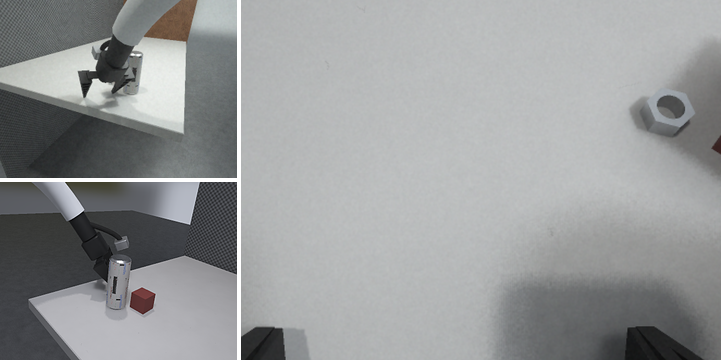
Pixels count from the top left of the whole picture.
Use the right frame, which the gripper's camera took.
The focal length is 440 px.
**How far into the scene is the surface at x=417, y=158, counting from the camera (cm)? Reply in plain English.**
Seen from the camera, the surface at x=417, y=158 lies at a depth of 13.7 centimetres.

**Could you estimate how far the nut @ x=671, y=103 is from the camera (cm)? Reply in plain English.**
Seen from the camera, the nut @ x=671, y=103 lies at a depth of 14.4 centimetres.

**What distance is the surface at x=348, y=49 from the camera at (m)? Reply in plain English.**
The surface at x=348, y=49 is at a depth of 0.152 metres.

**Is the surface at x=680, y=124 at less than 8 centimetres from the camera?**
No

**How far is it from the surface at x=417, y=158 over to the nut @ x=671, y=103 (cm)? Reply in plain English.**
The surface at x=417, y=158 and the nut @ x=671, y=103 sit about 8.3 centimetres from each other.

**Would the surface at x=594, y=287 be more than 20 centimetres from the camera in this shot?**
No

